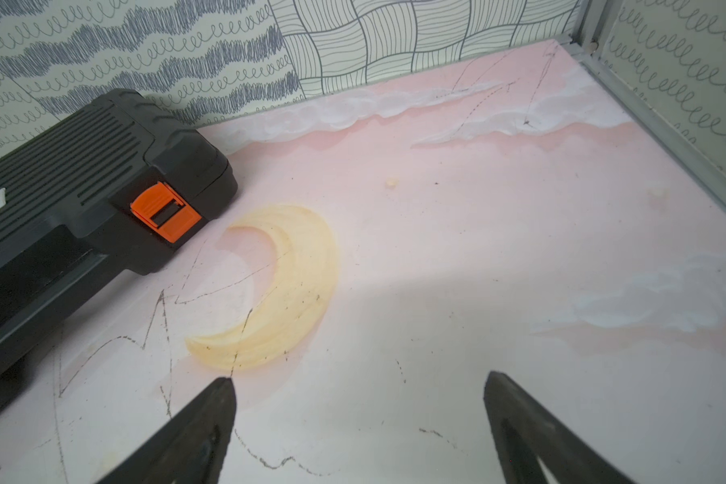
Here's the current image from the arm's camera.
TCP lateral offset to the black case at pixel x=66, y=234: left by 25.6 centimetres
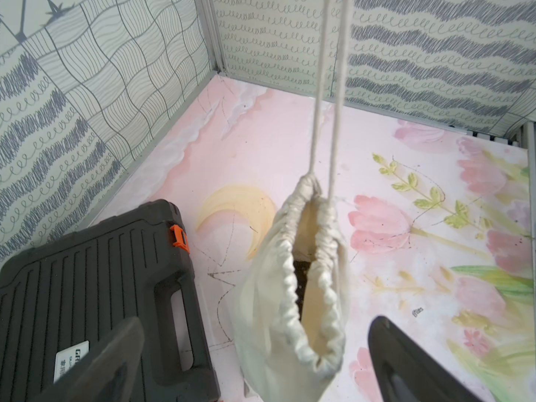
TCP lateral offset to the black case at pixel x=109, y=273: left by 20.7 centimetres
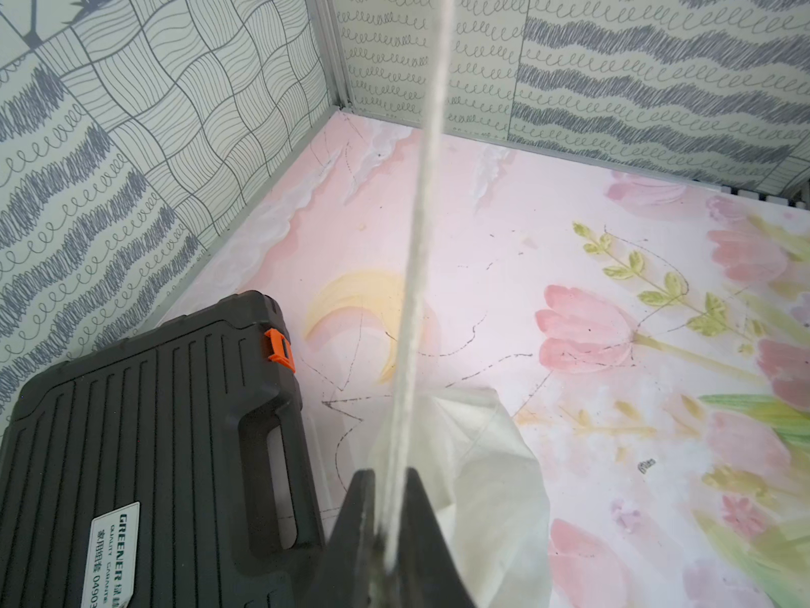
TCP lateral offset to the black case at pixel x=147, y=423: left by 22.0 centimetres
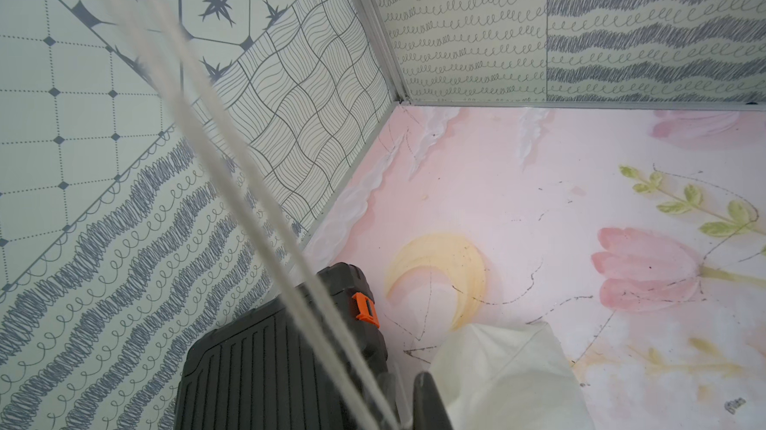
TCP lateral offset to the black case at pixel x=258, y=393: left by 17.0 centimetres
